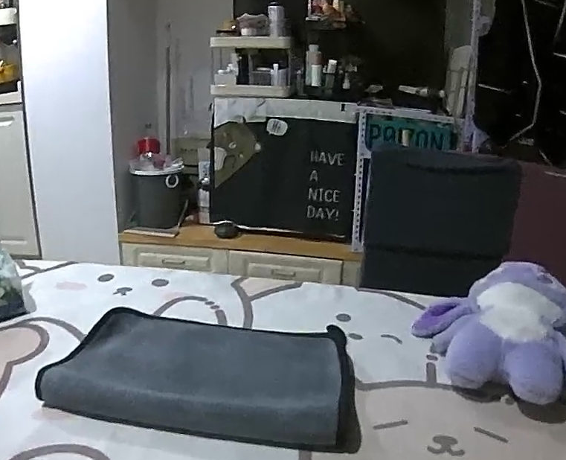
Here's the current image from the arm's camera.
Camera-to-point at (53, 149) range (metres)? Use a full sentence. From where the picture was taken, the point at (53, 149) is about 2.31 meters away.
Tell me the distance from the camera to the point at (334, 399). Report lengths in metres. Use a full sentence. The camera sees the point at (334, 399) at a depth of 0.48 meters.
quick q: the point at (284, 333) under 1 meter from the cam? yes
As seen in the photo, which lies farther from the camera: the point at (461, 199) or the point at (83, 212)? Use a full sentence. Comparing how far the point at (461, 199) and the point at (83, 212) are from the camera, the farther is the point at (83, 212).
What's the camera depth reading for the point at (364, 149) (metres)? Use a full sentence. The image puts the point at (364, 149) at a depth of 2.16 meters.
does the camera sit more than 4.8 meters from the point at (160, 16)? no
